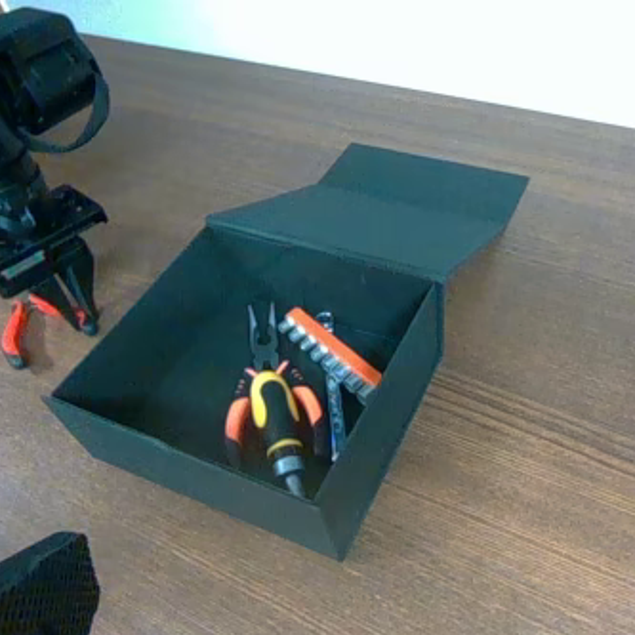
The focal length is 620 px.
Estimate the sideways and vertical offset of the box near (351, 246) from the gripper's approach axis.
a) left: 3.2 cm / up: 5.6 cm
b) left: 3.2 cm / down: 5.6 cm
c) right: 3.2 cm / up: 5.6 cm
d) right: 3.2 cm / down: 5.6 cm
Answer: b
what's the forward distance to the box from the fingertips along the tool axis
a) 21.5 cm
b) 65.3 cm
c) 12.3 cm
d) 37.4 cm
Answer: d
